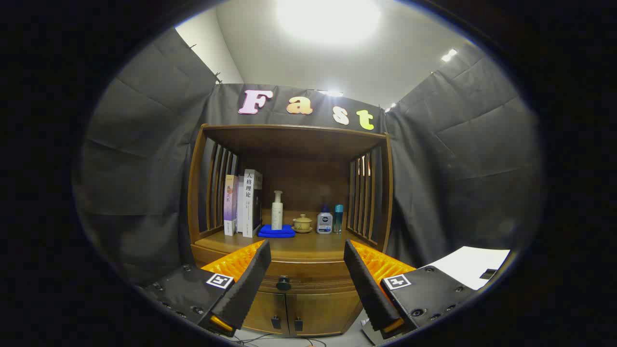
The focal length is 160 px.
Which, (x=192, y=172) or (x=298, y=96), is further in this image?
(x=298, y=96)

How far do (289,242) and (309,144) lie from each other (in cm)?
37.4

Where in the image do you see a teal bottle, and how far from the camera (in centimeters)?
(339,218), 61.8 centimeters

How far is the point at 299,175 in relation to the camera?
71.2 cm

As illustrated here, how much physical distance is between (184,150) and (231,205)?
734mm

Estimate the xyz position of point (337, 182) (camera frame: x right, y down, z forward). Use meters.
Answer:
(0.116, 0.016, 0.725)

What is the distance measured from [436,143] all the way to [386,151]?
778 mm

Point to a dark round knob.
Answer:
(284, 282)

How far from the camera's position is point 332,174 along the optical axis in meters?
0.73

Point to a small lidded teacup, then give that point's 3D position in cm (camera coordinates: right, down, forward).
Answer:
(303, 224), at (-3.6, 19.9, 59.4)

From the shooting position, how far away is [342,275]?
329 mm

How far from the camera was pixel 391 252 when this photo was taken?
0.97m

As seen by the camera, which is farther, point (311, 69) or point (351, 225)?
point (311, 69)

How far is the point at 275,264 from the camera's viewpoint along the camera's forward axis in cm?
31.8

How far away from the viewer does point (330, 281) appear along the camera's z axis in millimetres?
324

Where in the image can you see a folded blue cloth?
(284, 230)

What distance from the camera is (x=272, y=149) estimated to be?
1.901 ft

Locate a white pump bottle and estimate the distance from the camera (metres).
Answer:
(277, 210), 0.583 metres

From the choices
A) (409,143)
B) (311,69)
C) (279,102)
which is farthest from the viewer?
(311,69)

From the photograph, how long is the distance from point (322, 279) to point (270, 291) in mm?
142

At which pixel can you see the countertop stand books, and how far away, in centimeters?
(248, 204), 48.6 centimeters

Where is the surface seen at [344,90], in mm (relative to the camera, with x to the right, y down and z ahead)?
(555, -1768, 2270)

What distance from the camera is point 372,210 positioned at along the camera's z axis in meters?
0.47
